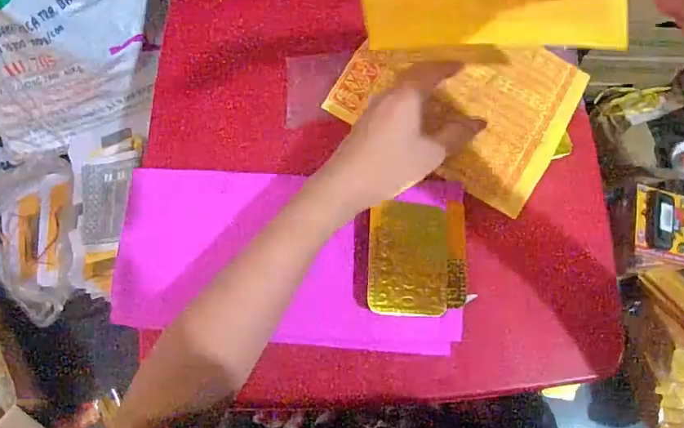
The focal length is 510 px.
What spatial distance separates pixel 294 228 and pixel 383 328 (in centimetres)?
10.8

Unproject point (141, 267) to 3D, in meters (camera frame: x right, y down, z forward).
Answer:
(-0.183, 0.044, 0.432)

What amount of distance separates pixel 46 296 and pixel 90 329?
11.3 centimetres

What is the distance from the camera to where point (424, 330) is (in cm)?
38.9

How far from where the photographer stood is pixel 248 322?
13.27 inches

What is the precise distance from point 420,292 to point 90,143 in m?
0.768

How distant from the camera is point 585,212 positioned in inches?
16.83

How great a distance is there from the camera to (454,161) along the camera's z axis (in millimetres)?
438

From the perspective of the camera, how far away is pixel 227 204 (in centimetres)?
44.7

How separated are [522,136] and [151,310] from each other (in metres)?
0.369

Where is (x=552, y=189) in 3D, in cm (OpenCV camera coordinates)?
(19.1, -2.6, 43.2)

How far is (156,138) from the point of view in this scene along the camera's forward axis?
1.582ft

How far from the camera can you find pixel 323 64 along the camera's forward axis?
47.5 cm

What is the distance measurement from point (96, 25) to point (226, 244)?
1.846 feet

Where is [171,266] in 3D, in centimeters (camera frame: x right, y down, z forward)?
(-15.4, 4.4, 43.3)

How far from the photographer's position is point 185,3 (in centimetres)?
50.9

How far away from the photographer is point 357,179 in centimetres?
36.0
